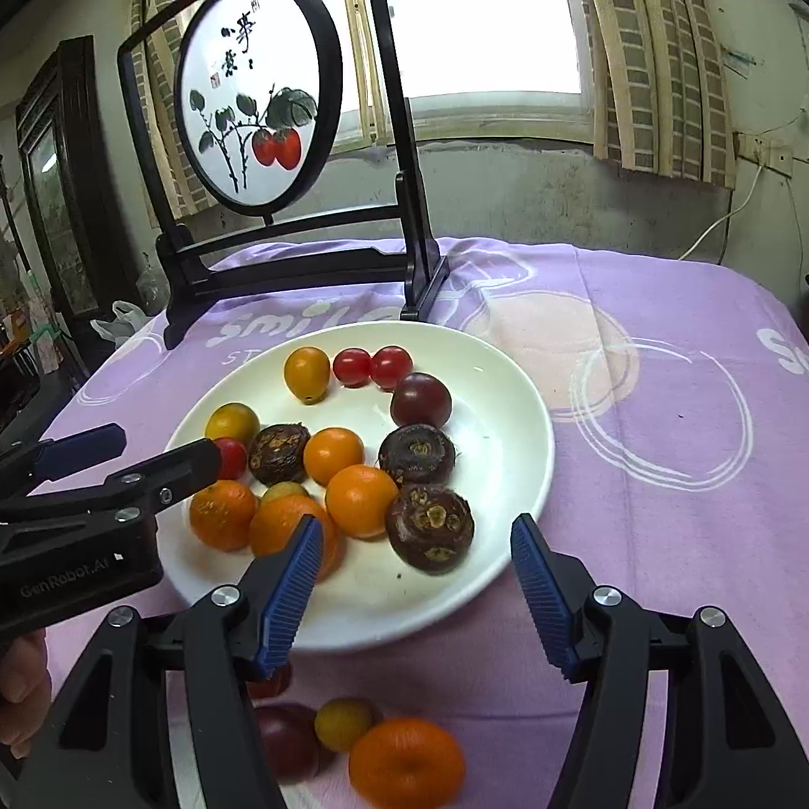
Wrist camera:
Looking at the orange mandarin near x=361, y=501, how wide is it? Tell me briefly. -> The true width of the orange mandarin near x=361, y=501 is 3.3 centimeters.
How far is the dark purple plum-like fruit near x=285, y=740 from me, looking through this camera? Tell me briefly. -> The dark purple plum-like fruit near x=285, y=740 appears at a camera distance of 10.8 centimeters.
